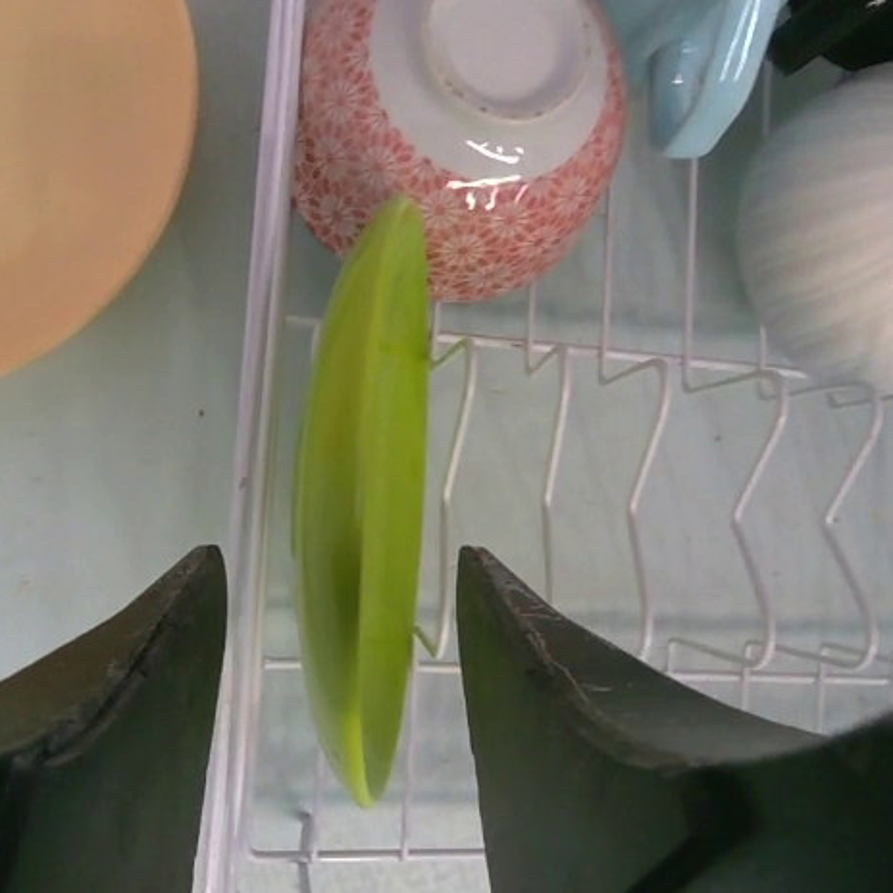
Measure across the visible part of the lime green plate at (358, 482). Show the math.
Real span ≈ 2.7 cm
Edge pixels: (294, 497), (421, 504)
Span in pixels = √((421 - 294)² + (504 - 497)²) = 127 px
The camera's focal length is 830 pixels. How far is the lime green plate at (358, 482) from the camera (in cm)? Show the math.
Depth = focal length · real span / span in pixels = 830 · 2.7 / 127 = 17.6 cm
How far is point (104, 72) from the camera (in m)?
0.270
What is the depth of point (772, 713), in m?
0.316
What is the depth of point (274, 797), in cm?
28.1
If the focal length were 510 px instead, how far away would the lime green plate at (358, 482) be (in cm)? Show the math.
Depth = focal length · real span / span in pixels = 510 · 2.7 / 127 = 10.8 cm
